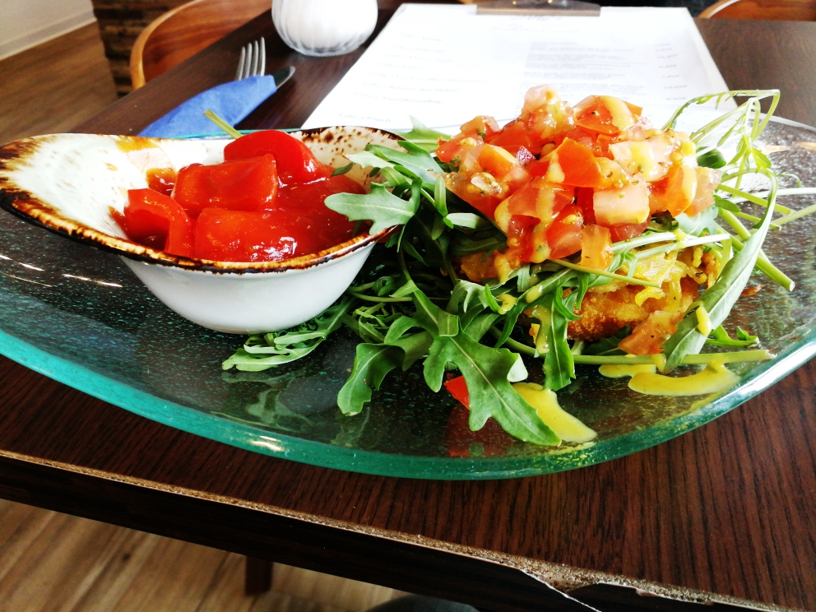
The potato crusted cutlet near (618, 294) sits 280 millimeters from the camera.
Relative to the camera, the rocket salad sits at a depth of 263 millimeters.
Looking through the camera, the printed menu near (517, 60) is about 543 millimeters away.
